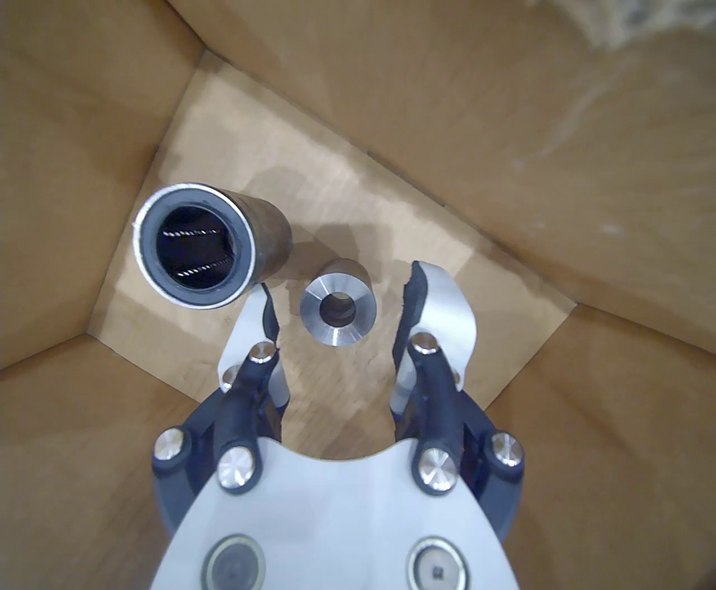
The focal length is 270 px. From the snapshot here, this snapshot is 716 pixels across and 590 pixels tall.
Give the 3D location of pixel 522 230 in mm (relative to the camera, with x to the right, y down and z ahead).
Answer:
(81, -24, 121)

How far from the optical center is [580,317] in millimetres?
165

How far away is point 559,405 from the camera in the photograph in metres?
0.145

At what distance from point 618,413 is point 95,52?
286mm

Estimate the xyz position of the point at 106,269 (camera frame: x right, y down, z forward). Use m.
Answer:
(-0.169, -0.009, 0.176)

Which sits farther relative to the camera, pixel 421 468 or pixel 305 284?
pixel 305 284

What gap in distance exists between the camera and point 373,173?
160mm

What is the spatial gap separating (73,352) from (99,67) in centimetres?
17.8

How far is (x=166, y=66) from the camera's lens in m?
0.133

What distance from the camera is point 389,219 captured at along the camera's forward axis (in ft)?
0.544

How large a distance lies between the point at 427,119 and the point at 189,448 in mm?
118

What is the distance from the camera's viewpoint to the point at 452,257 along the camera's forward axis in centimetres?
17.0

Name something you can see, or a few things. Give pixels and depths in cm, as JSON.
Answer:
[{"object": "hollow bore", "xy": [208, 246], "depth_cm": 14.2}, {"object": "box walls", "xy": [504, 128], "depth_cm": 6.3}, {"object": "small silver metal bushing", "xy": [335, 311], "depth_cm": 13.9}]

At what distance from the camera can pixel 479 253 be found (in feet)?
0.552

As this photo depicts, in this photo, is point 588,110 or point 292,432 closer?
point 588,110

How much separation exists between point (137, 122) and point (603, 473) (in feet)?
0.960

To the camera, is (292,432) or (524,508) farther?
(292,432)

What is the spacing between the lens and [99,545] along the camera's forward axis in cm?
10.1
